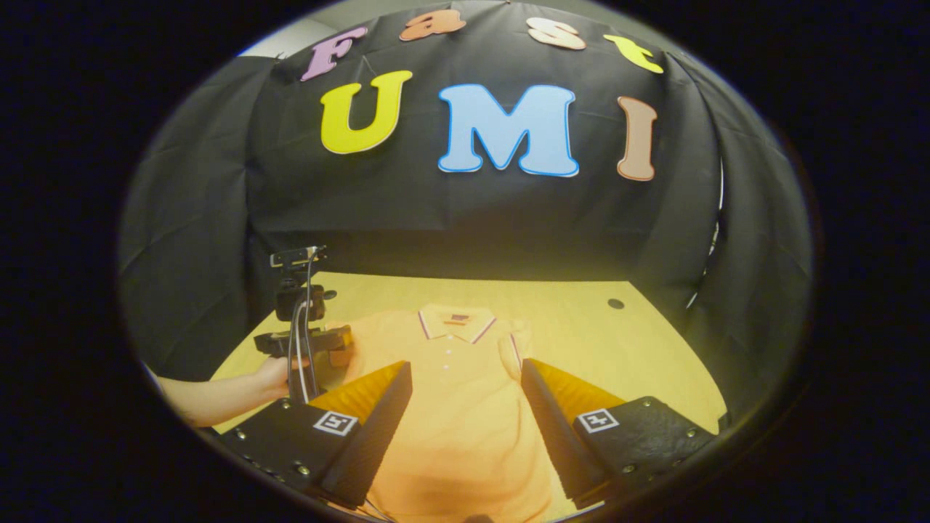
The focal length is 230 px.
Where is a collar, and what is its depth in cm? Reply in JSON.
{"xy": [456, 324], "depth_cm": 49.0}
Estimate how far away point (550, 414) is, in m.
0.082
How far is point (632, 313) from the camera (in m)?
0.504
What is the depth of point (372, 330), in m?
0.455
